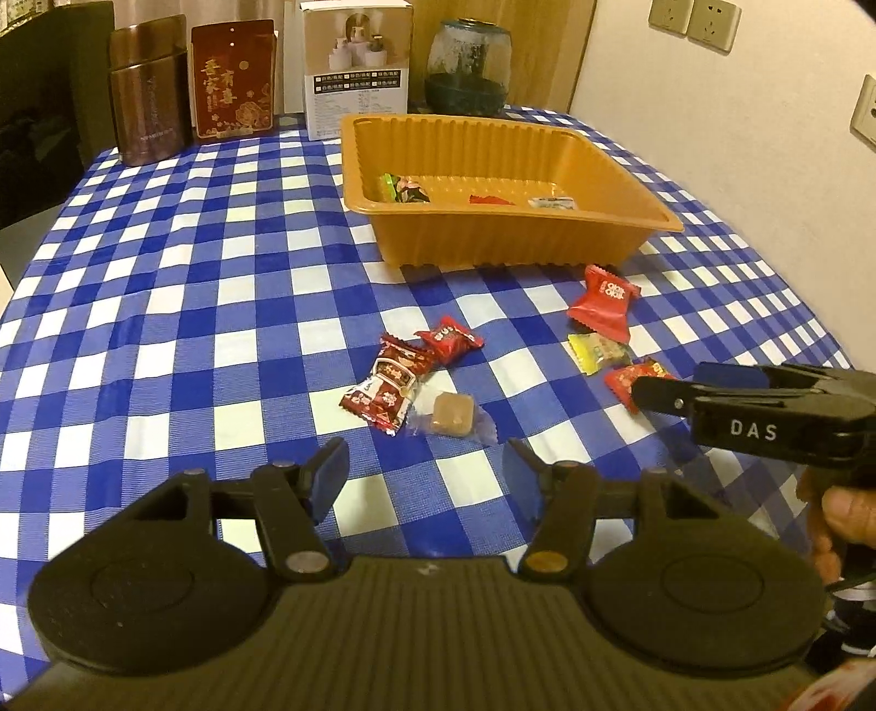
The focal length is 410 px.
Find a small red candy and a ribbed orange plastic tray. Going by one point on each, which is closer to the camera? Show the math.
Small red candy: pixel (448, 339), depth: about 24.2 cm
Ribbed orange plastic tray: pixel (457, 159), depth: about 41.0 cm
Depths: 24.2 < 41.0
Closer: small red candy
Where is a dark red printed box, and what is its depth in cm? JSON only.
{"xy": [232, 55], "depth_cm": 37.0}
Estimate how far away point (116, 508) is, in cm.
15.1
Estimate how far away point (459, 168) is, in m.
0.416
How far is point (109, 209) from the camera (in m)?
0.329
